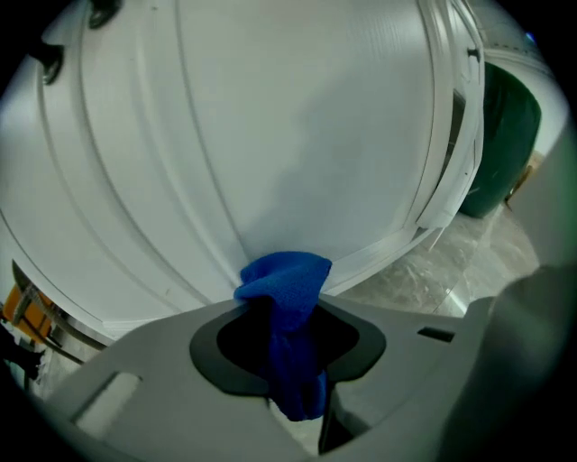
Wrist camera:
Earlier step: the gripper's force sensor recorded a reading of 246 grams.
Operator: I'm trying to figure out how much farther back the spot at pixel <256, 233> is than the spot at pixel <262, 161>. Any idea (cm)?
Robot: 2.2 cm.
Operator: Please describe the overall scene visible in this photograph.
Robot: The wrist camera faces white cabinetry with dark handles, and a blue cloth is held at the grey and black gripper in the foreground. A dark green container stands on the right on a shiny, grey, stone-like floor. Part of a piece of furniture with an orange section is visible at the left edge.
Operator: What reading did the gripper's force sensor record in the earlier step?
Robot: 246 grams
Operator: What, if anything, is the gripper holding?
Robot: A blue cloth
